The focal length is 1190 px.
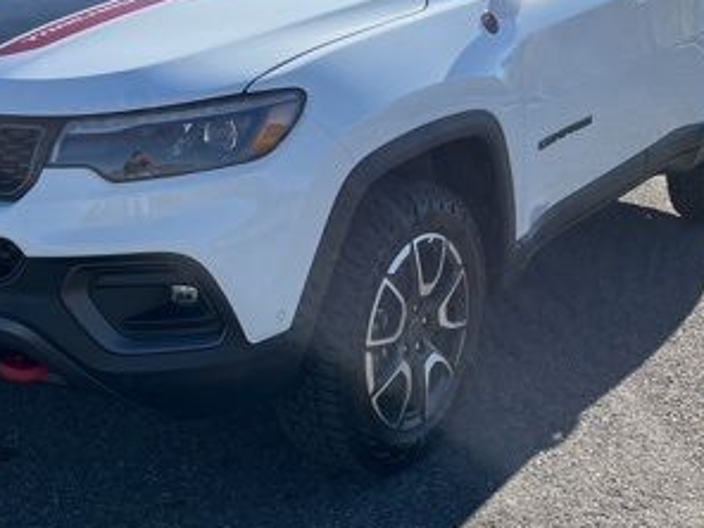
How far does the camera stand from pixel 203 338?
105 inches

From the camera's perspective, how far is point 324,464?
3.18 metres

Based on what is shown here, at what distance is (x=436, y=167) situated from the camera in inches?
133

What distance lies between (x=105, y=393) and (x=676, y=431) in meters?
1.85

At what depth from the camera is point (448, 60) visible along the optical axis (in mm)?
3132

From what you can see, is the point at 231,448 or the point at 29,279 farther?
the point at 231,448

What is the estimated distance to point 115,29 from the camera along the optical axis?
2878 mm

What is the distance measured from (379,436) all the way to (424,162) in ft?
2.43

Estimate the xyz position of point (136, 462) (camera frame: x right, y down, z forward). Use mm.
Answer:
(-618, 568, 3441)

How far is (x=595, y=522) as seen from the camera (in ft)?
10.5

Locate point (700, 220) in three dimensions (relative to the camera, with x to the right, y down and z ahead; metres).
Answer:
(1.63, -0.21, 5.65)

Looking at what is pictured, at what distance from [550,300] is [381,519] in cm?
177

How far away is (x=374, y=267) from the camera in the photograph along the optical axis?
298cm

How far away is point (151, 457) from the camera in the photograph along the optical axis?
347 centimetres

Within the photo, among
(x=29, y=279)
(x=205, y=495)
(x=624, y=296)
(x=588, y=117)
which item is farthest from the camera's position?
(x=624, y=296)

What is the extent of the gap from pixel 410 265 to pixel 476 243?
320 millimetres

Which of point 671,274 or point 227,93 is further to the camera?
point 671,274

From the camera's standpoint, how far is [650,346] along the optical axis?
4.33m

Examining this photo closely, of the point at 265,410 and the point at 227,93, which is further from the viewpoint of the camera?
the point at 265,410

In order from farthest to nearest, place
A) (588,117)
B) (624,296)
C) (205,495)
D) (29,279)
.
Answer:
(624,296) → (588,117) → (205,495) → (29,279)

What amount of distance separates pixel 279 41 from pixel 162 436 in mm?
1370

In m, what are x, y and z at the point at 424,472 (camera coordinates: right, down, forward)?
(0.20, 0.59, 3.44)

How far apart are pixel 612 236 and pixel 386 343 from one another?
265cm
